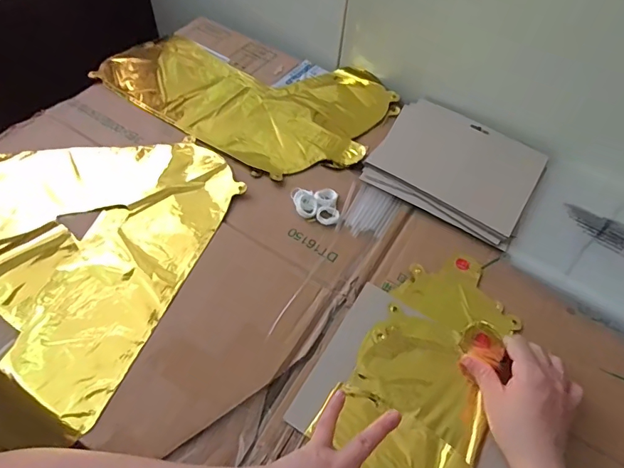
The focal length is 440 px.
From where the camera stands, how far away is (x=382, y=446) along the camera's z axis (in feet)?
1.29

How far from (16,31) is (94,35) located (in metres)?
0.19

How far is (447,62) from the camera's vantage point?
2.209 ft

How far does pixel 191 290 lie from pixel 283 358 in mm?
120

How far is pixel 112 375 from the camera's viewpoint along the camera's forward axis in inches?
15.92

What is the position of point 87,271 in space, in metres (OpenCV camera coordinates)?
(-0.237, 0.039, 0.456)

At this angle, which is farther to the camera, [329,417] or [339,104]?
[339,104]

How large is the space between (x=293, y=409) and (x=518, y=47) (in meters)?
0.58

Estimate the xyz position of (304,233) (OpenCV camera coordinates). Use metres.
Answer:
(-0.009, 0.000, 0.509)

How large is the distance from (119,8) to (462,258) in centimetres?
100.5

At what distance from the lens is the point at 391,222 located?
0.53 meters

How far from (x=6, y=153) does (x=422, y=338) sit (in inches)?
22.04

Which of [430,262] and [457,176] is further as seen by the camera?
[457,176]

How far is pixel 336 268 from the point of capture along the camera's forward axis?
1.599 feet

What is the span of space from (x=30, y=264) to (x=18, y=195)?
106 millimetres

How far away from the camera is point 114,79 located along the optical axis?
642 millimetres

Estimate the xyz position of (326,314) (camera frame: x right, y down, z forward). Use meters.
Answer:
(0.015, 0.083, 0.456)

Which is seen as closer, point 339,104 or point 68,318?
point 68,318

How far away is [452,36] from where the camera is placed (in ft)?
2.15

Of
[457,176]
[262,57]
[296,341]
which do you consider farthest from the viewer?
[262,57]

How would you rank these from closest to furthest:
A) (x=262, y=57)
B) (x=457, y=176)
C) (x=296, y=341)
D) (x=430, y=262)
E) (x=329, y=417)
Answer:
1. (x=329, y=417)
2. (x=296, y=341)
3. (x=430, y=262)
4. (x=457, y=176)
5. (x=262, y=57)

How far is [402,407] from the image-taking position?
409 millimetres

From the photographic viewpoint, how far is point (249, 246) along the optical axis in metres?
0.49
